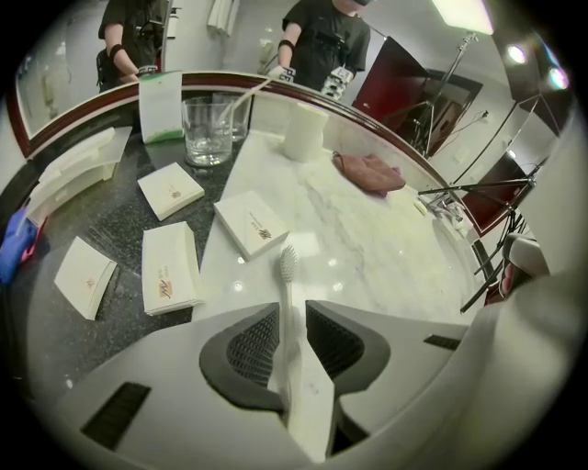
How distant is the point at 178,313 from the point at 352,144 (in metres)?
0.494

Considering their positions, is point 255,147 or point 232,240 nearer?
point 232,240

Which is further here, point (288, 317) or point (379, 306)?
point (379, 306)

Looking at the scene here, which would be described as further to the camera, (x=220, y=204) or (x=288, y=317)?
(x=220, y=204)

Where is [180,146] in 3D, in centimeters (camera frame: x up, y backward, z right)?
(17.0, -20.4, -21.7)

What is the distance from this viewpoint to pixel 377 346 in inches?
1.59

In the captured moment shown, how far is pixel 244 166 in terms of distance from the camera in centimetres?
21.2

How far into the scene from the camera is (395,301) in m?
0.150

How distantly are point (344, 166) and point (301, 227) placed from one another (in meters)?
0.219

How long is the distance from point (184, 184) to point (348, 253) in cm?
22.8

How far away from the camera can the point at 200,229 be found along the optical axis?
13.1 cm

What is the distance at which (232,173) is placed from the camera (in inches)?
7.65

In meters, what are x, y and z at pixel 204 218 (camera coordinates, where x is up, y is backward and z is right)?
(0.016, -0.140, -0.096)

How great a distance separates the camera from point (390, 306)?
14.5 cm

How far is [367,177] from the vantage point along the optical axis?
0.279 m

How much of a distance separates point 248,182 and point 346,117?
31.3 cm

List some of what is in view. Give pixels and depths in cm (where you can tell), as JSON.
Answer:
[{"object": "clear glass cup", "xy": [208, 131]}, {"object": "slim white plastic toothbrush", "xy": [288, 271]}, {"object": "pale marble bench", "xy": [367, 229], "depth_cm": 21.6}]

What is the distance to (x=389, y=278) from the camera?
169mm
